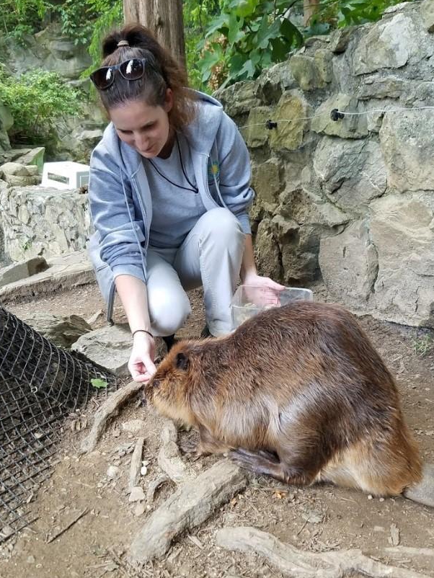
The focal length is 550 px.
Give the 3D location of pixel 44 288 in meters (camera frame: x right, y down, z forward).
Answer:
(-1.21, 0.00, 3.83)

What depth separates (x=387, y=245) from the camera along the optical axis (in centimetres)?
245

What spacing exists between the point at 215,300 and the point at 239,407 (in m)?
0.75

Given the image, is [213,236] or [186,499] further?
[213,236]

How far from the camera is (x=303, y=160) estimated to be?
9.33 feet

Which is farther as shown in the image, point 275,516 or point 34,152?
point 34,152

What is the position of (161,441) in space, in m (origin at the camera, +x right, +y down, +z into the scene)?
(-0.18, 0.50, 1.78)

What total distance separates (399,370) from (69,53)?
1513 centimetres

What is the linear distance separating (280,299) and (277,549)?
0.96 metres

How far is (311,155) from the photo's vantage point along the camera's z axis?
2791mm

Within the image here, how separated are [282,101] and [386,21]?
0.66 metres

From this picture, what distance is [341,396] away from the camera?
1467 millimetres

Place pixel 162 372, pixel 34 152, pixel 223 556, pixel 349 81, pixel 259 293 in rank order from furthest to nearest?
pixel 34 152
pixel 349 81
pixel 259 293
pixel 162 372
pixel 223 556

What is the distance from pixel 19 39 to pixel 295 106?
14.2 meters

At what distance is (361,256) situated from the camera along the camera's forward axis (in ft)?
8.51

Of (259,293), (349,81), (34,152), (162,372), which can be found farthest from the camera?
(34,152)

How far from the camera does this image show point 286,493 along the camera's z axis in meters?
1.55

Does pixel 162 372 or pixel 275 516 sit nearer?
pixel 275 516

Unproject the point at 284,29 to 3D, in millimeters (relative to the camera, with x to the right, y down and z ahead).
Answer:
(344, -1326, 2902)

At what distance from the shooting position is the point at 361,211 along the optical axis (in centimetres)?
258

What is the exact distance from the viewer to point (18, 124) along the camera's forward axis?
42.6ft

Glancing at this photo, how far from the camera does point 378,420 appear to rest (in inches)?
58.0

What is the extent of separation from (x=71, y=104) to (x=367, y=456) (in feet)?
44.3
